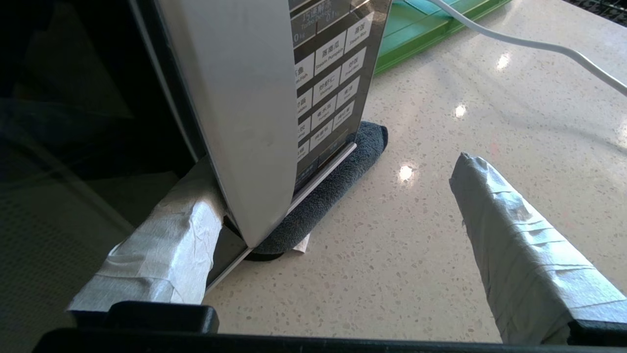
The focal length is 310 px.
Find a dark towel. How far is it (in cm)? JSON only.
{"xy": [332, 186], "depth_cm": 25.5}
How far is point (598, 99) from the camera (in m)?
0.365
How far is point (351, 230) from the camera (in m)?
0.259
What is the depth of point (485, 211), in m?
0.101
